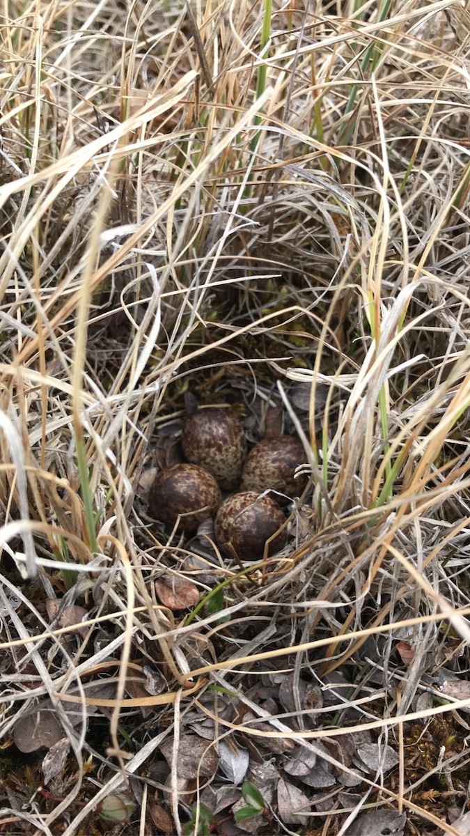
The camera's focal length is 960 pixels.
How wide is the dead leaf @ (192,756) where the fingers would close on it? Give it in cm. 1.9 centimetres, roughly.
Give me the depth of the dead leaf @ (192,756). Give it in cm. Depth: 30.2 centimetres.
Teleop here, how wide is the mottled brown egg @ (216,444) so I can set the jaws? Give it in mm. Something like 25 millimetres.
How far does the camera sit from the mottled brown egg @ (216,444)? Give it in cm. I'd estimate 38.6 centimetres.
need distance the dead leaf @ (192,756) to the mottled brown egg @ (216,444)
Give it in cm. Close to 12.7 centimetres.
